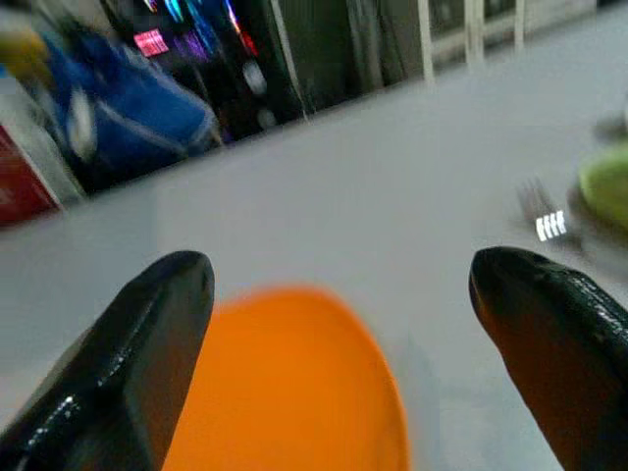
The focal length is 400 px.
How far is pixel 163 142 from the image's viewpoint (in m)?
0.76

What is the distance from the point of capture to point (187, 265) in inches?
3.37

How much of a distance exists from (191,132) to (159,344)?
77.6cm

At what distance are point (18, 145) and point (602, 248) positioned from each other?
81.9cm

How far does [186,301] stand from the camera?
82 mm

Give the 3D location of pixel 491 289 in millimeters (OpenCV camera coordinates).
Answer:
(41, 14, 91)

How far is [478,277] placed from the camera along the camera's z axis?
0.10m

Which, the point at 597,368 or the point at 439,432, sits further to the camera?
the point at 439,432

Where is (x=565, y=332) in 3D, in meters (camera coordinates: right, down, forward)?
(0.043, 0.017, 0.067)

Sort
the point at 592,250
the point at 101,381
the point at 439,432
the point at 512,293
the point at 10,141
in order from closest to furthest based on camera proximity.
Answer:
1. the point at 101,381
2. the point at 512,293
3. the point at 439,432
4. the point at 592,250
5. the point at 10,141

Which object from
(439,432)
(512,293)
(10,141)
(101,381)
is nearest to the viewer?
(101,381)

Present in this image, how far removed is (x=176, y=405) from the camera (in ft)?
0.25

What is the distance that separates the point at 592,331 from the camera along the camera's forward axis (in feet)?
0.21

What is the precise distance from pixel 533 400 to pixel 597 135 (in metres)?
0.43

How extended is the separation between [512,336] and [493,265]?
16mm

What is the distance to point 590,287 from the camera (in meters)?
0.07

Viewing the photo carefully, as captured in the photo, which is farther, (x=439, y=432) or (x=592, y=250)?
(x=592, y=250)

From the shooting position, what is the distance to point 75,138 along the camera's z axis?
2.363 feet

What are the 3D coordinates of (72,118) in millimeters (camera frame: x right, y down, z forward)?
(-446, -208, 723)

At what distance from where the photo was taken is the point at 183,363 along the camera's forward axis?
0.08 metres

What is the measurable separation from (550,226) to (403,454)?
21.5 cm
